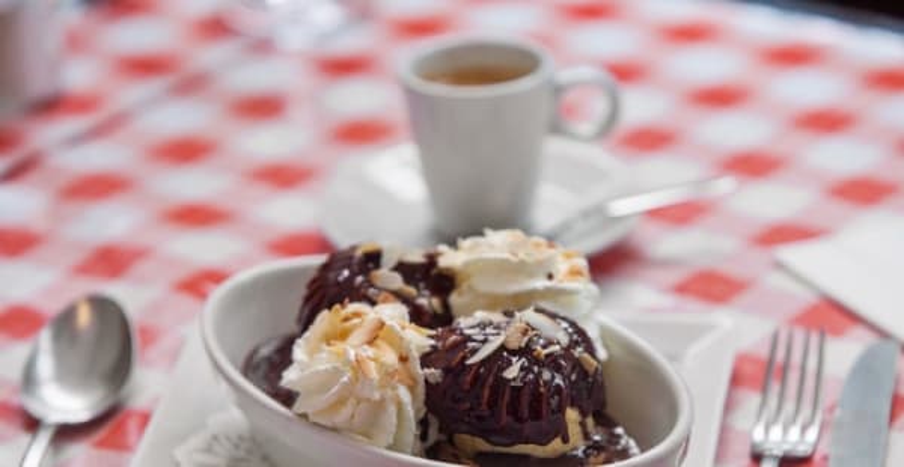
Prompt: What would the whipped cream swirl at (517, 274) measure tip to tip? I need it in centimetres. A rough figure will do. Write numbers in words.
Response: five centimetres

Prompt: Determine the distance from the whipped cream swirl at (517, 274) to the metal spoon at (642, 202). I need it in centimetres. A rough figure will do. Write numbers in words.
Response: eighteen centimetres

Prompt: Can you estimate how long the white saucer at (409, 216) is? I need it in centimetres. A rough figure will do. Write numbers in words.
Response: twelve centimetres

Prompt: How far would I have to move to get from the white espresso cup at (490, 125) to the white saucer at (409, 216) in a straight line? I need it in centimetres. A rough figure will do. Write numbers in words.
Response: six centimetres

